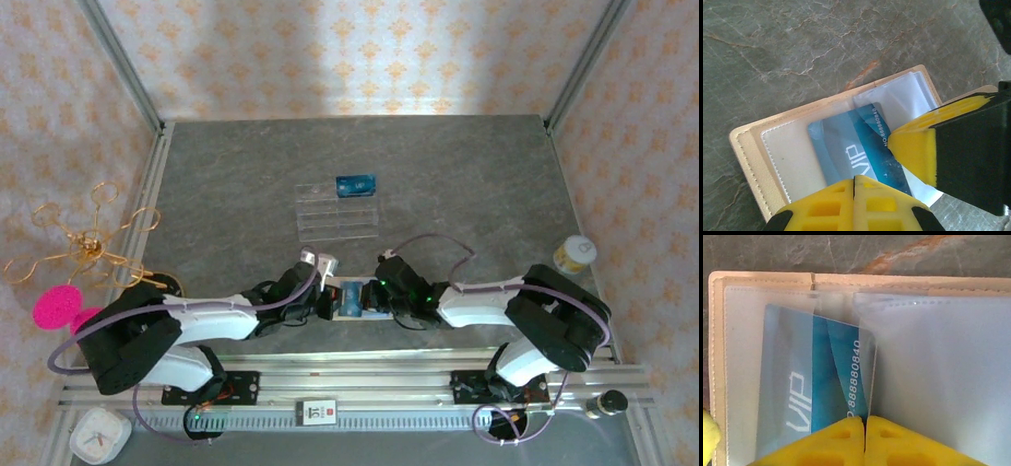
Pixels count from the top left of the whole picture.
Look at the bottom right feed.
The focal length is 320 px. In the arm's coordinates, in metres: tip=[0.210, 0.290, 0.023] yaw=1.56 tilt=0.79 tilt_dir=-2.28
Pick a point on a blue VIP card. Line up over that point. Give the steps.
Blue VIP card: at (798, 365)
Spot straight below the gripper: (879, 428)
Error right in the image ≈ -0.033 m
Error up in the image ≈ 0.018 m
Image right, in the arm's axes = (cos(yaw), sin(yaw)) = (cos(1.56), sin(1.56)) = (0.011, 1.000)
Image up, in the arm's axes = (-sin(yaw), cos(yaw)) = (-1.000, 0.011)
Move = error right · image right + error up · image up = -0.033 · (0.011, 1.000) + 0.018 · (-1.000, 0.011) = (-0.018, -0.033) m
New position = tip + move = (0.210, 0.290) + (-0.018, -0.033) = (0.192, 0.257) m
Length of the move = √((-0.018)² + (-0.033)²) = 0.038 m
Already lined up (within 0.02 m)? 0.038 ≥ 0.02, so no
